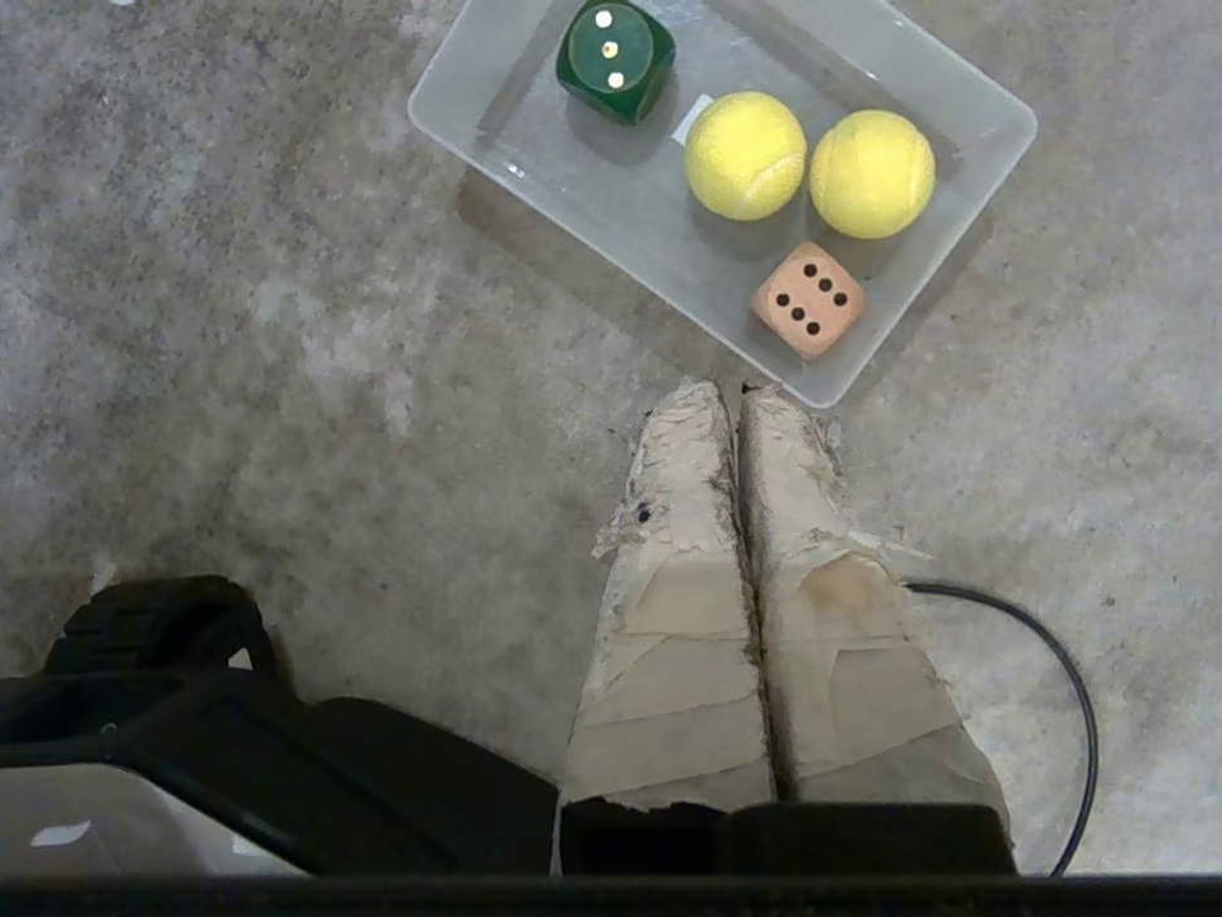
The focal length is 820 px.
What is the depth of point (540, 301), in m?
0.501
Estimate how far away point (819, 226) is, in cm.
47.9
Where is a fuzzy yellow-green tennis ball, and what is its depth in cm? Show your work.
Location: (745, 142)
Edges: (746, 92), (746, 219)
Apparent size = 219 - 92 = 127 px
Real size: about 6.4 cm
Depth = focal length * real size / apparent size = 820 * 6.4 / 127 = 41.3 cm
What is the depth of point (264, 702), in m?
0.354
